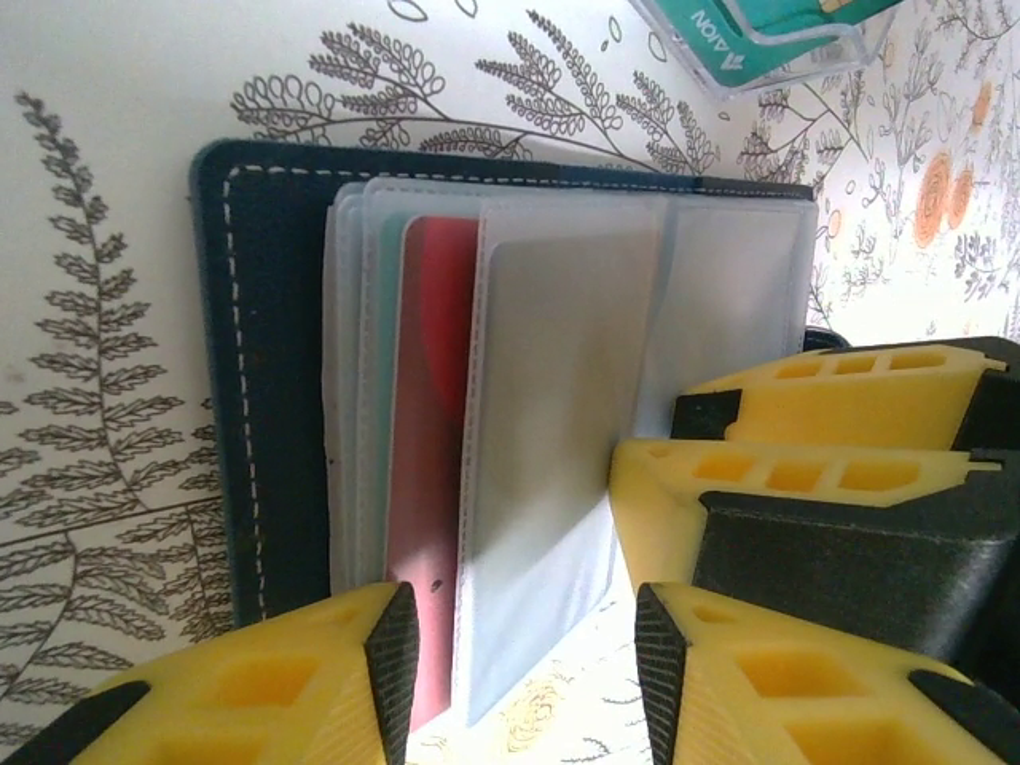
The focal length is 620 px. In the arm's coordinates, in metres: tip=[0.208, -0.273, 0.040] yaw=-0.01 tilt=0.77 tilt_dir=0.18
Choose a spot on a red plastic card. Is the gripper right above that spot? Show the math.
Red plastic card: at (434, 478)
Going straight down, the gripper lands at: (470, 572)
Error right in the picture: about -0.006 m
Error up in the picture: about 0.019 m
Picture right, in the arm's axes = (cos(yaw), sin(yaw)) = (cos(-0.01), sin(-0.01)) = (1.000, -0.010)
Picture up, in the arm's axes = (-sin(yaw), cos(yaw)) = (0.010, 1.000)
Move = error right * picture right + error up * picture up = -0.006 * (1.000, -0.010) + 0.019 * (0.010, 1.000) = (-0.006, 0.019) m
Target = tip + move = (0.208, -0.273) + (-0.006, 0.019) = (0.202, -0.254) m
Distance to move = sqrt((-0.006)^2 + 0.019^2) = 0.01992 m
Lined up (within 0.02 m)? 0.01992 < 0.02, so yes
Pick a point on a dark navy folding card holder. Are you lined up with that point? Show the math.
Dark navy folding card holder: at (263, 400)
Going straight down, the gripper lands at: (470, 572)
Error right in the picture: about -0.026 m
Error up in the picture: about 0.035 m
Picture right, in the arm's axes = (cos(yaw), sin(yaw)) = (cos(-0.01), sin(-0.01)) = (1.000, -0.010)
Picture up, in the arm's axes = (-sin(yaw), cos(yaw)) = (0.010, 1.000)
Move = error right * picture right + error up * picture up = -0.026 * (1.000, -0.010) + 0.035 * (0.010, 1.000) = (-0.026, 0.035) m
Target = tip + move = (0.208, -0.273) + (-0.026, 0.035) = (0.182, -0.238) m
Distance to move = sqrt((-0.026)^2 + 0.035^2) = 0.044 m
Lined up (within 0.02 m)? 0.044 >= 0.02, so no
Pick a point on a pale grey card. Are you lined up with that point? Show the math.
Pale grey card: at (550, 431)
Going straight down, the gripper lands at: (470, 572)
Error right in the picture: about 0.020 m
Error up in the picture: about 0.019 m
Picture right, in the arm's axes = (cos(yaw), sin(yaw)) = (cos(-0.01), sin(-0.01)) = (1.000, -0.010)
Picture up, in the arm's axes = (-sin(yaw), cos(yaw)) = (0.010, 1.000)
Move = error right * picture right + error up * picture up = 0.020 * (1.000, -0.010) + 0.019 * (0.010, 1.000) = (0.020, 0.019) m
Target = tip + move = (0.208, -0.273) + (0.020, 0.019) = (0.228, -0.254) m
Distance to move = sqrt(0.020^2 + 0.019^2) = 0.028 m
Lined up (within 0.02 m)? 0.028 >= 0.02, so no
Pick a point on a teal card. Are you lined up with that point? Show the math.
Teal card: at (765, 40)
Going straight down, the gripper lands at: (470, 572)
Error right in the picture: about 0.072 m
Error up in the picture: about 0.087 m
Picture right, in the arm's axes = (cos(yaw), sin(yaw)) = (cos(-0.01), sin(-0.01)) = (1.000, -0.010)
Picture up, in the arm's axes = (-sin(yaw), cos(yaw)) = (0.010, 1.000)
Move = error right * picture right + error up * picture up = 0.072 * (1.000, -0.010) + 0.087 * (0.010, 1.000) = (0.073, 0.086) m
Target = tip + move = (0.208, -0.273) + (0.073, 0.086) = (0.281, -0.187) m
Distance to move = sqrt(0.073^2 + 0.086^2) = 0.113 m
Lined up (within 0.02 m)? 0.113 >= 0.02, so no
